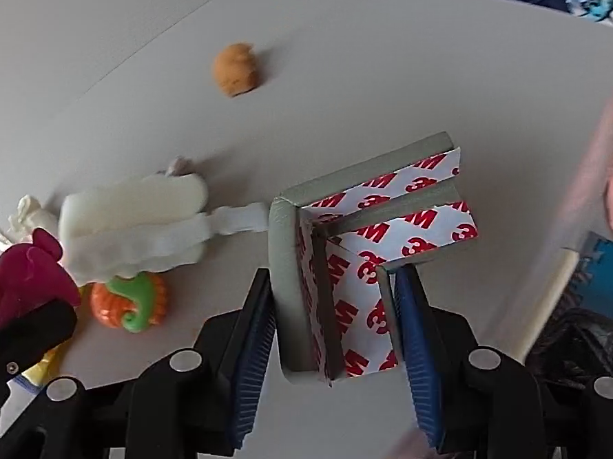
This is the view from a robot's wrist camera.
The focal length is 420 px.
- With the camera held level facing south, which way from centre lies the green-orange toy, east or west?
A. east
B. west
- A. east
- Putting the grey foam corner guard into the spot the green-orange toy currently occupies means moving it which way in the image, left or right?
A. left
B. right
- A. left
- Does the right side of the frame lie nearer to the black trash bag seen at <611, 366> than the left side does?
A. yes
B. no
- A. yes
